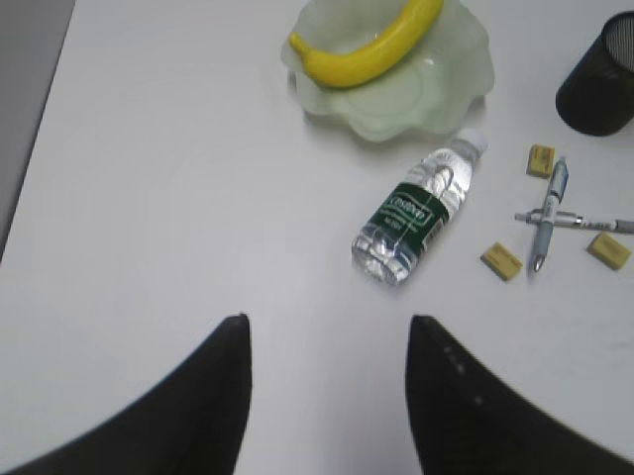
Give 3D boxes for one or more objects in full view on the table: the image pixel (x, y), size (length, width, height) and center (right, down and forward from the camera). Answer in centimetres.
- plastic water bottle: [389, 246], [17.3, 5.5, 5.7], [10.4, -3.3, 46.4] cm

